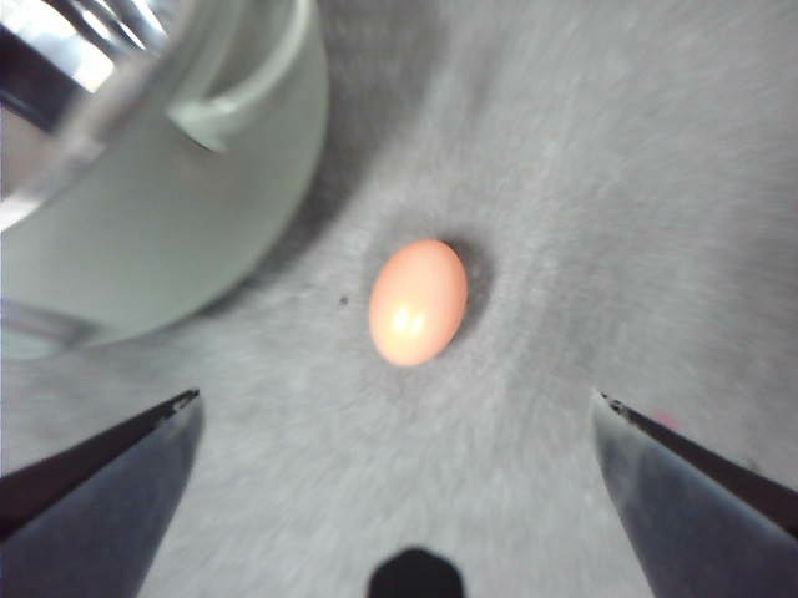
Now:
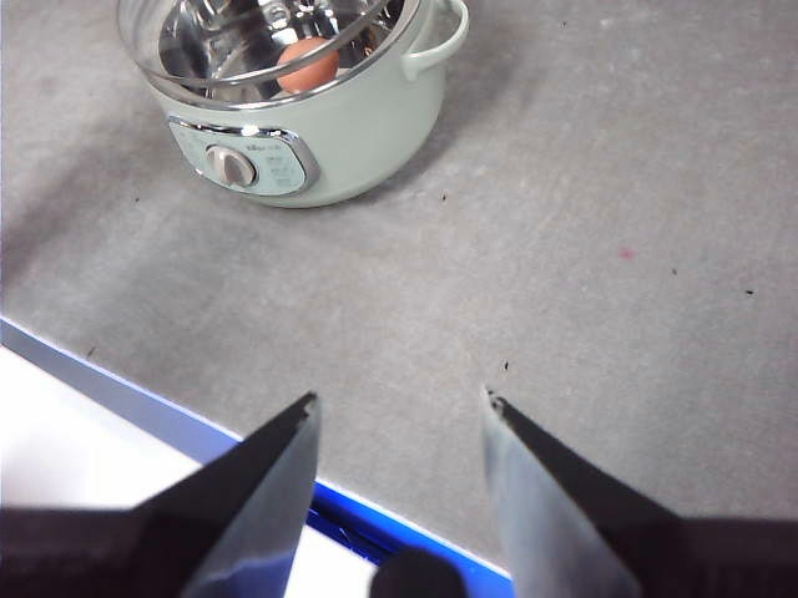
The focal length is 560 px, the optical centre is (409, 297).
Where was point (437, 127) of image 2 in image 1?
[328, 161]
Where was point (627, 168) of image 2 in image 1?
[662, 241]
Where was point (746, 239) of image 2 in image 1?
out of view
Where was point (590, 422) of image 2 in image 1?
out of view
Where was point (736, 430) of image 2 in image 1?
out of view
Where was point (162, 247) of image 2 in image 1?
out of view
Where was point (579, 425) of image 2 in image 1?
out of view
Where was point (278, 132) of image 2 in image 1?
out of view
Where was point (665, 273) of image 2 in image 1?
hidden
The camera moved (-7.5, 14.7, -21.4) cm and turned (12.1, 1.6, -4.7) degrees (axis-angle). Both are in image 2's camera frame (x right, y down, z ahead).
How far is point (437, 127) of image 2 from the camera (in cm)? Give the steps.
Same point in image 1: (328, 161)
Lens distortion: small
Without the rotation = (328, 161) rotated by (-12.1, -1.6, 4.7) degrees = (321, 275)
Parallax in y = 275 − 127 = 148 px
Pixels from centre = 275 − 297 = -22 px
Depth = (focal length × move down − pixels from centre × move ahead) / parallax = (560 × 14.7 − (-22) × (-21.4)) / 148 = (8232 − 470.8) / 148 = 7761.2 / 148 = 52.4 cm
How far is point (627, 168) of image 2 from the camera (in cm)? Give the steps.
Same point in image 1: (662, 241)
Lens distortion: small
Without the rotation = (662, 241) rotated by (-12.1, -1.6, 4.7) degrees = (643, 380)
Parallax in y = 380 − 168 = 212 px
Pixels from centre = 380 − 297 = 83 px
Depth = (focal length × move down − pixels from centre × move ahead) / parallax = (560 × 14.7 − 83 × (-21.4)) / 212 = (8232 − (-1776.2)) / 212 = 10008.2 / 212 = 47.2 cm
